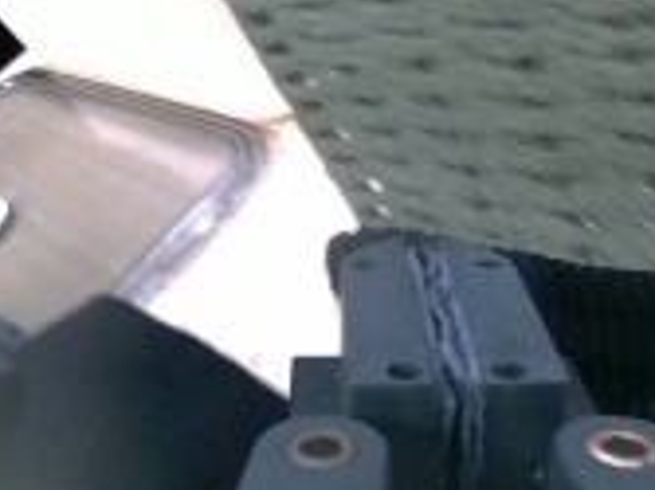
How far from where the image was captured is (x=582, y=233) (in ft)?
0.61

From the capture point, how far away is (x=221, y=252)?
325 millimetres

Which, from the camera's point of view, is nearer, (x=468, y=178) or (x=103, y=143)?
(x=468, y=178)

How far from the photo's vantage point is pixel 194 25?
1.101ft

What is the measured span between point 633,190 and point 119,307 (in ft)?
0.49

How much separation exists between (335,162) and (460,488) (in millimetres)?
175

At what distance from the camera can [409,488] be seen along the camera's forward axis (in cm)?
8.0

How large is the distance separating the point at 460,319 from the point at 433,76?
10.2 cm

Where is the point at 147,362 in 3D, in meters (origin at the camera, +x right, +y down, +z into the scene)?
(-0.049, 0.032, 0.233)

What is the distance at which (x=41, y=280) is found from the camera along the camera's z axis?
374mm

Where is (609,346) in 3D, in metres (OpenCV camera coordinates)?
(0.042, 0.015, 0.125)

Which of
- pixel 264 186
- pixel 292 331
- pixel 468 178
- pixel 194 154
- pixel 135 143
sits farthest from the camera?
pixel 135 143

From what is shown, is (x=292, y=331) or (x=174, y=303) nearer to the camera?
(x=292, y=331)

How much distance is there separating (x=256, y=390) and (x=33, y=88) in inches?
15.08

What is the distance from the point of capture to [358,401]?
0.259 ft

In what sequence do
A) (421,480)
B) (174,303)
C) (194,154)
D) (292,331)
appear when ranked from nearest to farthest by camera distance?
(421,480)
(292,331)
(174,303)
(194,154)

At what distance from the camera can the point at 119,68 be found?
444 millimetres

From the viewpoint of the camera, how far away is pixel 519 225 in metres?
0.20

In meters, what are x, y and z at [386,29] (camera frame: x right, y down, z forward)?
(0.013, -0.046, 0.181)

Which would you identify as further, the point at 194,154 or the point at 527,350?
the point at 194,154

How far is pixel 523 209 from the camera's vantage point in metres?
0.20

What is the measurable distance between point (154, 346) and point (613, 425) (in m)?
0.18
